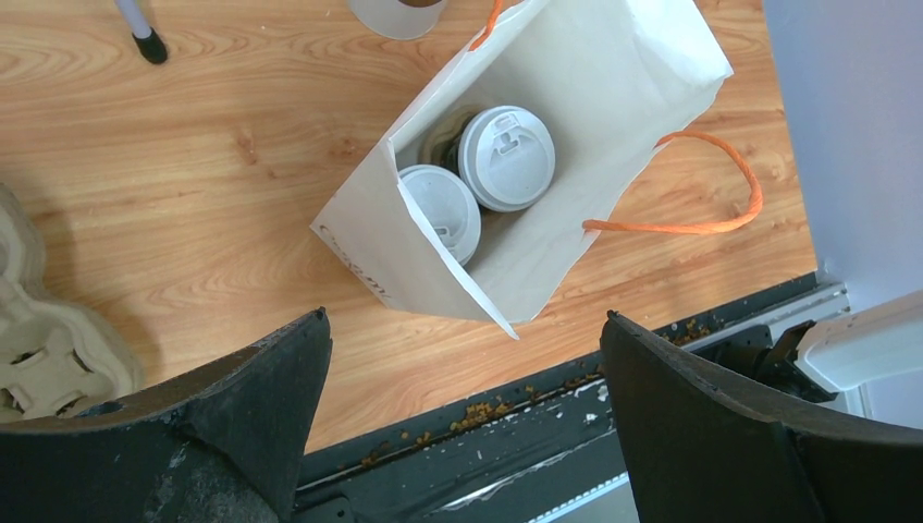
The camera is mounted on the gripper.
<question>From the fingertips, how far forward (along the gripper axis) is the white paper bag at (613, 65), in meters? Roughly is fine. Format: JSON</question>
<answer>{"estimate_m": 0.25}</answer>
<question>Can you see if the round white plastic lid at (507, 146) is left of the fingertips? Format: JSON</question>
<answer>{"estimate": false}</answer>
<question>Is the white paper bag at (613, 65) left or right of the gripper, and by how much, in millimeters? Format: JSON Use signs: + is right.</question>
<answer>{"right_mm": 104}</answer>
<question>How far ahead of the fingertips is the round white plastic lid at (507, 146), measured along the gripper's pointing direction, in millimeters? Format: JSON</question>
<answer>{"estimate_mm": 248}</answer>
